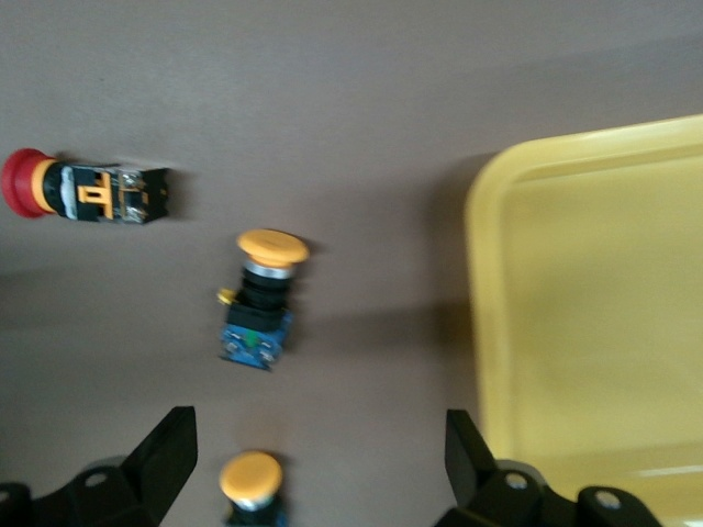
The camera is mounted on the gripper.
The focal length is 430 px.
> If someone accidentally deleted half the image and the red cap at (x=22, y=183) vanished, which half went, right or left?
left
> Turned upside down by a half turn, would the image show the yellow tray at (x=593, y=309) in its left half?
yes
